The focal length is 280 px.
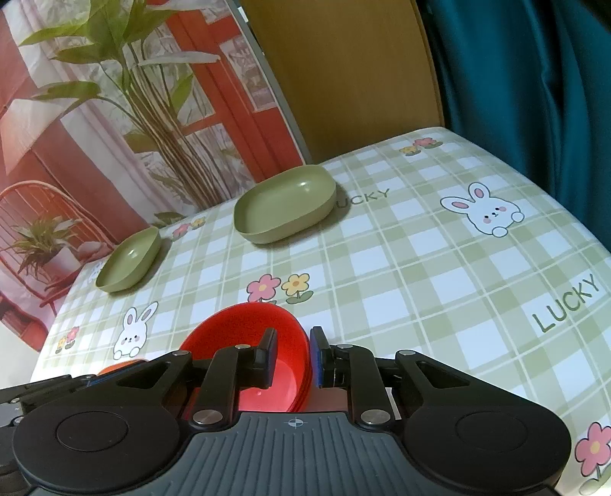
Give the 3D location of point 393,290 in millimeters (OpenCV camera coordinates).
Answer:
(93, 22, 252)

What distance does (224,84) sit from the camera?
0.419m

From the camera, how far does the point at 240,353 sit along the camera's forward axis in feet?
0.312

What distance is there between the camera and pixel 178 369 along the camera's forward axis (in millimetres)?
75

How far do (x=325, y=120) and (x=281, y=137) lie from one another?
9.0 centimetres

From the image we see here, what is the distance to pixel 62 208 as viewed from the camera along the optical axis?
0.519 metres

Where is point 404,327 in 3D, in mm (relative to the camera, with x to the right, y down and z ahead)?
(93, 51, 222)

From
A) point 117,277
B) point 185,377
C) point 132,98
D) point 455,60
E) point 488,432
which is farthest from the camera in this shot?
point 117,277

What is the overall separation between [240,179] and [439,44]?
48.6cm

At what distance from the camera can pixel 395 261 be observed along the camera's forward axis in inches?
10.80

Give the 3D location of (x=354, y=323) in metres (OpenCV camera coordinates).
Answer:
(0.055, 0.050, 0.246)

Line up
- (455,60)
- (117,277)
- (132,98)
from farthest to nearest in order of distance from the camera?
(117,277) → (132,98) → (455,60)

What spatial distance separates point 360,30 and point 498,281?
1.497 ft

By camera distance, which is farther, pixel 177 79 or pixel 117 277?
pixel 117 277

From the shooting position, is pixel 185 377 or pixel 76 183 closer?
pixel 185 377

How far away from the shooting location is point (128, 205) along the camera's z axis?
573mm

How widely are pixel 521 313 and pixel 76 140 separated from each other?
2.431ft

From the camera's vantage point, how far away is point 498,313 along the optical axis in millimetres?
190

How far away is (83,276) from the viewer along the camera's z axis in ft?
1.936

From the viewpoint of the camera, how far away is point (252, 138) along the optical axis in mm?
497

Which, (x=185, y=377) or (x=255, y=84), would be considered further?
(x=255, y=84)

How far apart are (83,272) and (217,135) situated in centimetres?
51.5

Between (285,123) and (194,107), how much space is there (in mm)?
173
